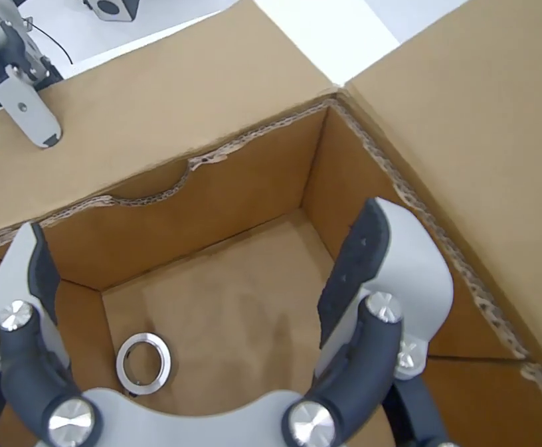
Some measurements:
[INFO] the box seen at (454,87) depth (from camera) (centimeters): 15.0
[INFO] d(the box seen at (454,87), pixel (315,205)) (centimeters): 14.6
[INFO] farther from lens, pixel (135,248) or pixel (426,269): pixel (135,248)
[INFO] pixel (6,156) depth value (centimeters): 17.1
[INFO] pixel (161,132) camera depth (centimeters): 17.3
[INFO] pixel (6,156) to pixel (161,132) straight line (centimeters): 10.7
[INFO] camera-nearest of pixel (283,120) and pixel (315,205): pixel (283,120)
